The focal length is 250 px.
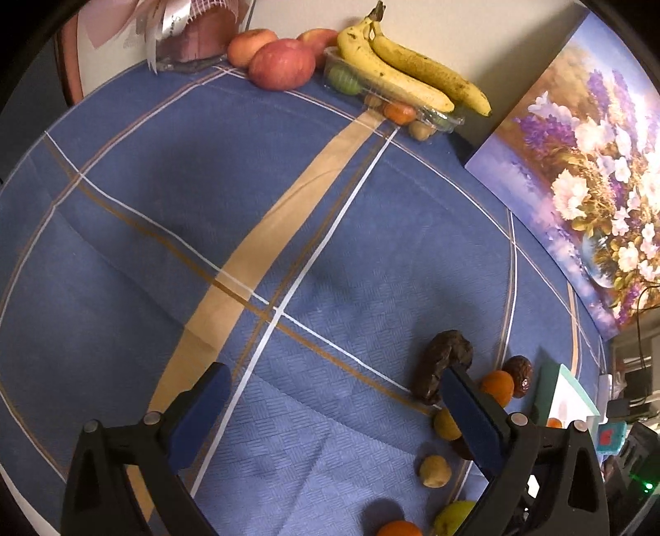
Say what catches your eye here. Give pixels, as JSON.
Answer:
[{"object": "flower painting", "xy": [578, 186]}, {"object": "dark date", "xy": [444, 363]}]

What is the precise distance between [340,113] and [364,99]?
2.02 inches

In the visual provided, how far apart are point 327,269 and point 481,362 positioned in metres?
0.155

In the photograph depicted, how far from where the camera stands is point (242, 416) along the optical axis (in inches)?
4.94

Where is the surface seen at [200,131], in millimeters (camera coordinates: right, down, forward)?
(-121, -144, 173)

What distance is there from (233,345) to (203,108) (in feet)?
0.771

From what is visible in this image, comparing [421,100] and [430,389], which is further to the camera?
[421,100]

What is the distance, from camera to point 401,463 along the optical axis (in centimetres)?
14.3

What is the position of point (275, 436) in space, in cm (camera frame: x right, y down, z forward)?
(-3.4, 8.6, 12.7)

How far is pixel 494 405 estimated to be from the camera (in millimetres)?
70

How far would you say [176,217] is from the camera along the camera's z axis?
5.72 inches

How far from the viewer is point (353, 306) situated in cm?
16.7

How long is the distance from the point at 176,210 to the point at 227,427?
0.480 feet

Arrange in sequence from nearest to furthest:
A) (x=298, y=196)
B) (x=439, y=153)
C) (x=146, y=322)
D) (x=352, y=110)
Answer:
(x=146, y=322) → (x=298, y=196) → (x=352, y=110) → (x=439, y=153)

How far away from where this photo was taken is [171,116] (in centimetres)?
16.9

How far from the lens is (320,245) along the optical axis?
0.567 ft

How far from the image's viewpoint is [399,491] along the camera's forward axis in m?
0.135

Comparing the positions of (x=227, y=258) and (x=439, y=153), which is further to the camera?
(x=439, y=153)
